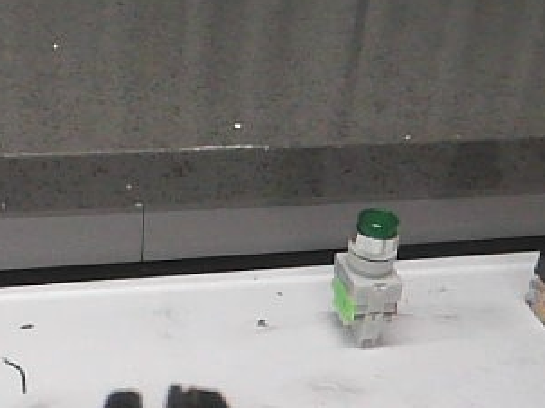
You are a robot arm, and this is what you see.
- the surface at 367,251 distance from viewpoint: 50.0 cm
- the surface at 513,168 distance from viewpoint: 59.6 cm
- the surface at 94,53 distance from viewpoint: 65.6 cm
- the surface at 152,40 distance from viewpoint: 69.0 cm
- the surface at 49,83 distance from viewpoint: 59.7 cm
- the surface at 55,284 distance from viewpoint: 55.3 cm
